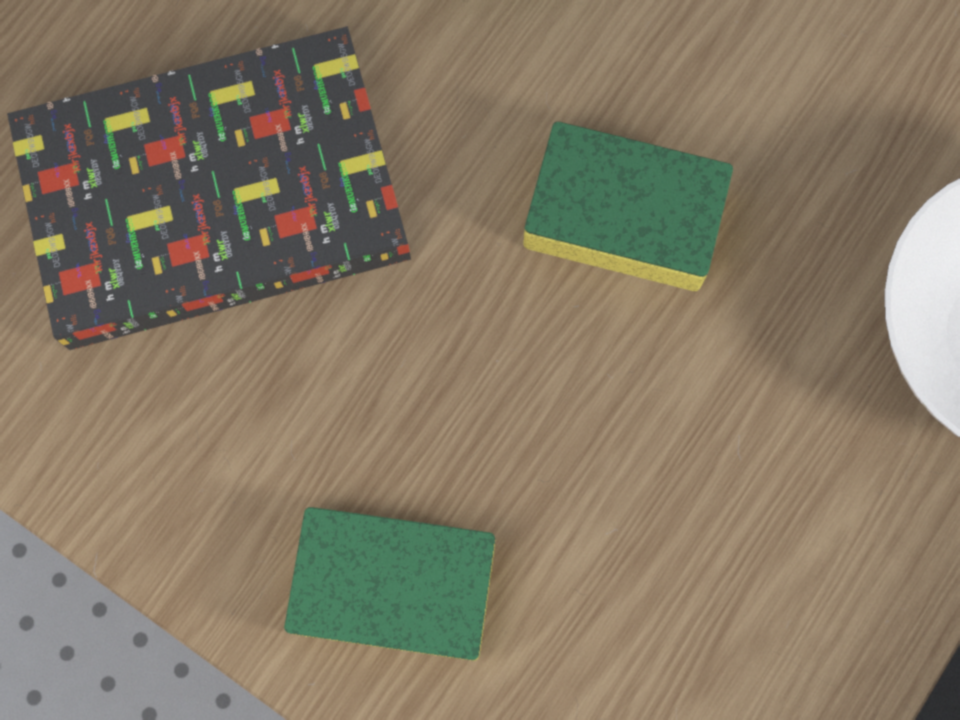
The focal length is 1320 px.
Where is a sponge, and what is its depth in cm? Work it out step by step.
Location: (390, 583)
Endpoints: (294, 569), (487, 597)
Span in pixels = sqrt((487 - 294)^2 + (597 - 569)^2) = 195 px
Physical span ≈ 10.9 cm
Depth = focal length * physical span / span in pixels = 1320 * 10.9 / 195 = 73.8 cm
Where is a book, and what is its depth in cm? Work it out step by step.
Location: (205, 188)
Endpoints: (32, 233), (380, 144)
Span in pixels = sqrt((380 - 32)^2 + (233 - 144)^2) = 359 px
Physical span ≈ 21.3 cm
Depth = focal length * physical span / span in pixels = 1320 * 21.3 / 359 = 78.3 cm
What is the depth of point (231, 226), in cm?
78.2
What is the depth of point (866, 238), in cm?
80.9
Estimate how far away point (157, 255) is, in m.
0.779
